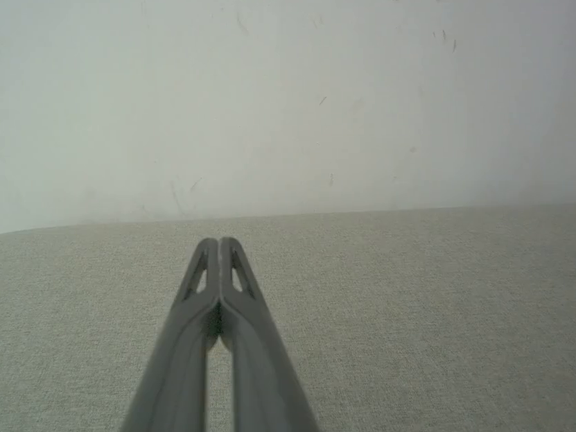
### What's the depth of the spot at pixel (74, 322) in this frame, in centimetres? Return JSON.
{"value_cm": 26.5}

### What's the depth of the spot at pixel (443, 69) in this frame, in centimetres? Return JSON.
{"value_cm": 52.6}

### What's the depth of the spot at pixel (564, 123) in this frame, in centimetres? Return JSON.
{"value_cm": 59.9}

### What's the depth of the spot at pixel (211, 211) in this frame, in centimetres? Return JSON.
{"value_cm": 58.0}

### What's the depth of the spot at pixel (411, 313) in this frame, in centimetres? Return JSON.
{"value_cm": 27.7}

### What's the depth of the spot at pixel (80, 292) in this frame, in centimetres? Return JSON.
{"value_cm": 29.5}

